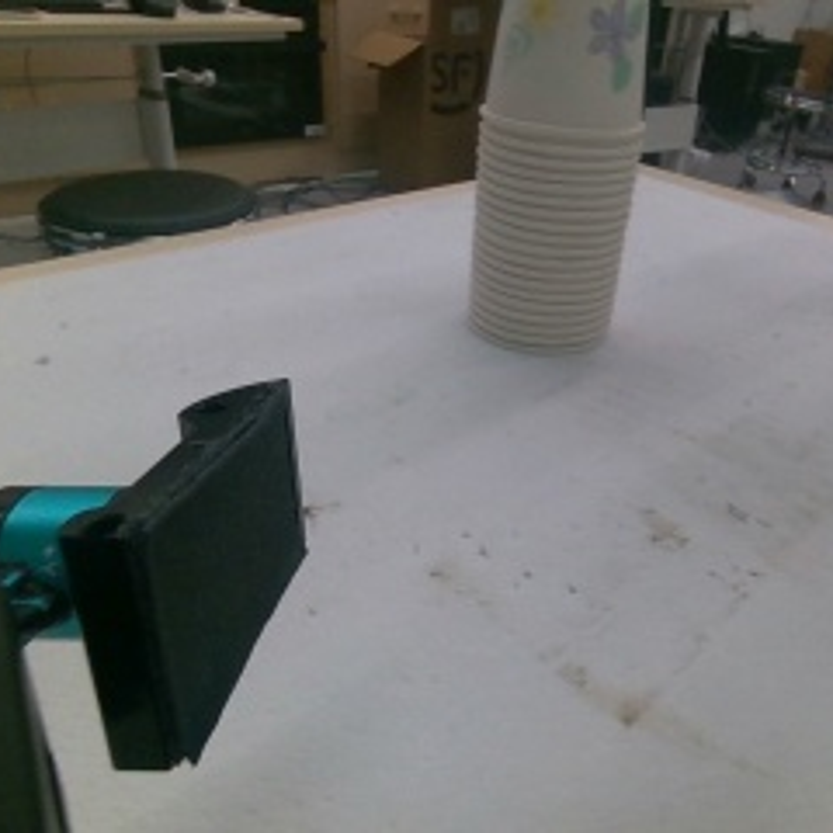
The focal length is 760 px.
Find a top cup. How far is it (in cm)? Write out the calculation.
Location: (567, 71)
Endpoints: (496, 58), (642, 67)
Apparent span = sqrt((642 - 496)^2 + (67 - 58)^2) = 146 px
True span: about 5.9 cm
Distance from the camera = focal length * true span / apparent span = 760 * 5.9 / 146 = 30.7 cm
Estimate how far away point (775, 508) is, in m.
0.268
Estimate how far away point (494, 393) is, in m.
0.320
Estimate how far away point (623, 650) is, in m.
0.207
